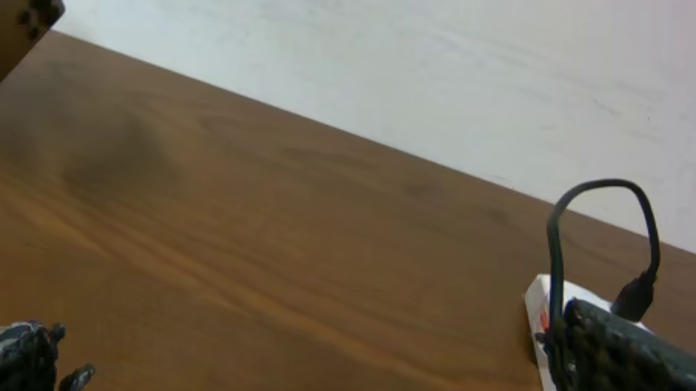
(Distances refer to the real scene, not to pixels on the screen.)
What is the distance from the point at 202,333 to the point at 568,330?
0.833ft

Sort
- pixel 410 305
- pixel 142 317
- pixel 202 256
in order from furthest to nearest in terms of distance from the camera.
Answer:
1. pixel 410 305
2. pixel 202 256
3. pixel 142 317

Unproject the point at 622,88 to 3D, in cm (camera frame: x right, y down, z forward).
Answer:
(29.0, -11.5, 56.2)

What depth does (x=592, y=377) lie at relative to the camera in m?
0.084

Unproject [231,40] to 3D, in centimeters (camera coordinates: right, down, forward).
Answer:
(-14.6, -19.4, 60.8)

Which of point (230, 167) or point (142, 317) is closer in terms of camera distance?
point (142, 317)

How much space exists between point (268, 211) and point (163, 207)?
0.295 feet

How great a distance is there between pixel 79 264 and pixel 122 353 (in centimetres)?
8.0

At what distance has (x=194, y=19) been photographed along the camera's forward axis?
60.3cm

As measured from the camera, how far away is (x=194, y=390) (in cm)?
26.9

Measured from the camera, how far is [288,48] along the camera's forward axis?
60.1cm

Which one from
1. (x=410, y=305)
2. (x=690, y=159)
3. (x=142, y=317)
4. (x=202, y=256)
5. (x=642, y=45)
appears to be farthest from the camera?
(x=690, y=159)

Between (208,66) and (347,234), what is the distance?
0.329 m

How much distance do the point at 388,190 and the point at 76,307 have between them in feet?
1.081

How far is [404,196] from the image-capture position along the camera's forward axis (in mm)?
531

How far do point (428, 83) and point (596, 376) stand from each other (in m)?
0.538

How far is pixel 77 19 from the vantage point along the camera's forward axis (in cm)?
62.8

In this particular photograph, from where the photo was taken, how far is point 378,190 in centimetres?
52.8

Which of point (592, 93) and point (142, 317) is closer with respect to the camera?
point (142, 317)

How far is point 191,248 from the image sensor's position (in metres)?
0.364

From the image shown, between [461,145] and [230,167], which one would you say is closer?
[230,167]

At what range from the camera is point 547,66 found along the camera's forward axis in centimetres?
56.4

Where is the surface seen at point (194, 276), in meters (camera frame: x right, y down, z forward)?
(-0.107, 0.056, 0.341)
